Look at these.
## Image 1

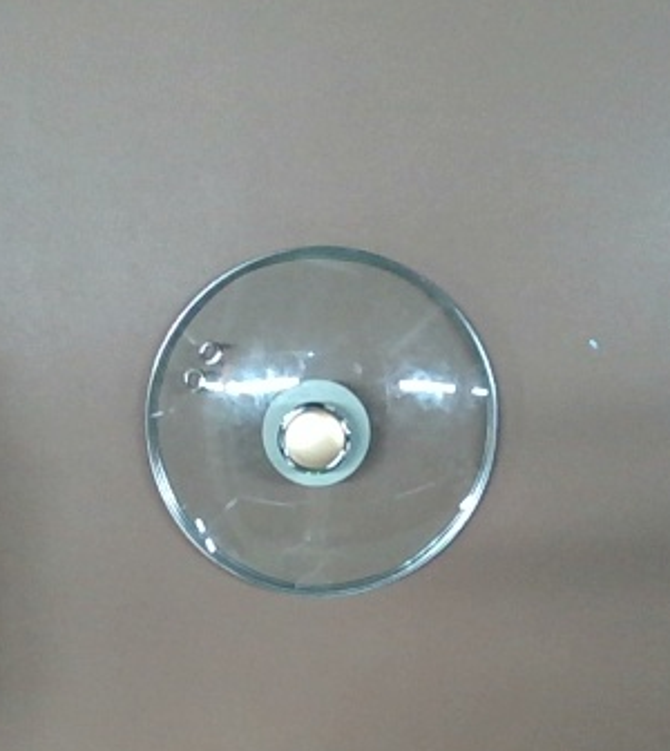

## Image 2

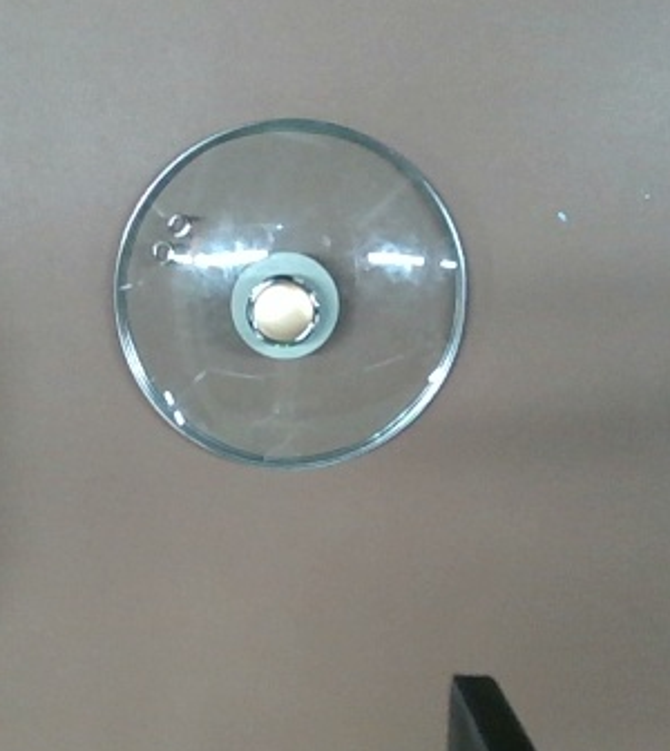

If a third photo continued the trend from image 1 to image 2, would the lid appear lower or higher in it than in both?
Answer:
Higher.
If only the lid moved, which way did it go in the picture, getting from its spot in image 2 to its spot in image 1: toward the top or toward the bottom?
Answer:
Toward the bottom.
